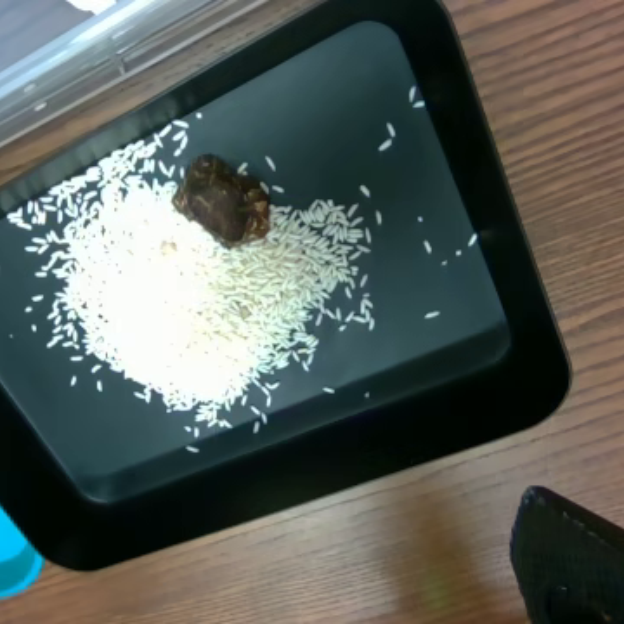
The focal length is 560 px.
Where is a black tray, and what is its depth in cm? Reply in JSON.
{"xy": [463, 375], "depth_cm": 27.4}
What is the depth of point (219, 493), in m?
0.298
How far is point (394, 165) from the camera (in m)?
0.239
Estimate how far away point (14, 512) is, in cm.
28.7
